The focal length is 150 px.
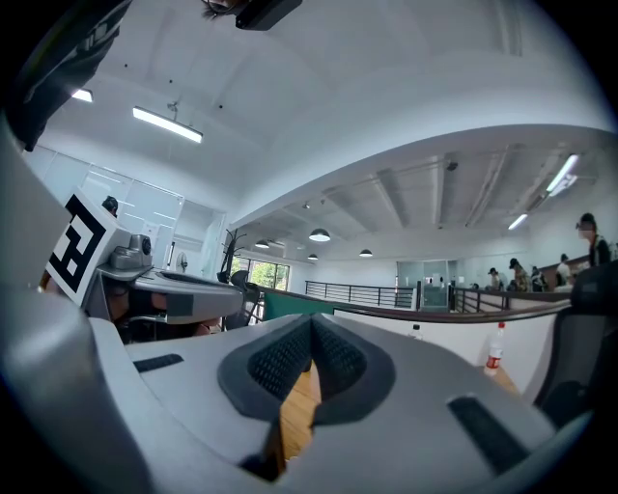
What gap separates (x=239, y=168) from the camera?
9.854ft

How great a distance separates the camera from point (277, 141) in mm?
2435

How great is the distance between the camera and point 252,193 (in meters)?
2.515

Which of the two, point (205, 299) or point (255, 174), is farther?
point (255, 174)

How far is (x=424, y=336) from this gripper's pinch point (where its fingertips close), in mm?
723

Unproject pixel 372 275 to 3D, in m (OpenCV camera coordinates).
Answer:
(2.419, 1.211, 5.354)

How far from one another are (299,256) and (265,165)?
4.320 meters

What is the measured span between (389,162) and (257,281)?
587.7 centimetres

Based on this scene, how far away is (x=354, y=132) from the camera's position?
3.890 feet

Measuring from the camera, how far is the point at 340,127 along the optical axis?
1.351m

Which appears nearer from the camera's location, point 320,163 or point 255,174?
point 320,163

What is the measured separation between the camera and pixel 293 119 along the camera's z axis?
2007mm

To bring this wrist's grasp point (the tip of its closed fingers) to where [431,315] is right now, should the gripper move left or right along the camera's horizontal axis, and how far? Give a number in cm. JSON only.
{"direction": "right", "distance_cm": 61.3}

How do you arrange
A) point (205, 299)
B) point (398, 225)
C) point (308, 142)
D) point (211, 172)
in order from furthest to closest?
point (398, 225), point (211, 172), point (308, 142), point (205, 299)

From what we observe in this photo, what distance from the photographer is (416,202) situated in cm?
336.9

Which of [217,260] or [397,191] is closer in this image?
[217,260]

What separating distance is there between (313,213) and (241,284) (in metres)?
3.773

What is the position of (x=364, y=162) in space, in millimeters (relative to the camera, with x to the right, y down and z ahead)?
(454, -685, 1082)

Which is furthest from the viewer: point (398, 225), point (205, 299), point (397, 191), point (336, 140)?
point (398, 225)

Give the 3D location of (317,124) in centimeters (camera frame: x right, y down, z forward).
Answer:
(9.9, -167.6, 170.1)

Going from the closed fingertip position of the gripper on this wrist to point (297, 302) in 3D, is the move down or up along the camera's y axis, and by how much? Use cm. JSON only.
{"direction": "down", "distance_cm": 38.2}

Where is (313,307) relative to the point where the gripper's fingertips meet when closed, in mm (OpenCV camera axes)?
(30, 388, 865)

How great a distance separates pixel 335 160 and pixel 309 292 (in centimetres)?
631.7

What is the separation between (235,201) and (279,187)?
1.704m

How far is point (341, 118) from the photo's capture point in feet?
4.558

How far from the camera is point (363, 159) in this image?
1.055 metres

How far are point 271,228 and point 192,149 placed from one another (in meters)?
3.744
